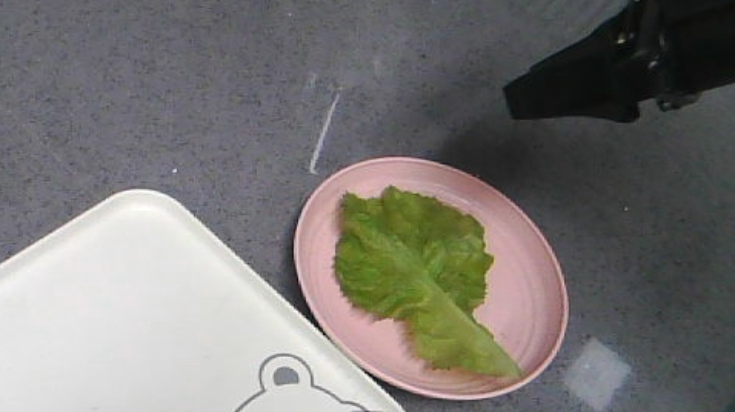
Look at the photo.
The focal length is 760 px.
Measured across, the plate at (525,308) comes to 193 mm.
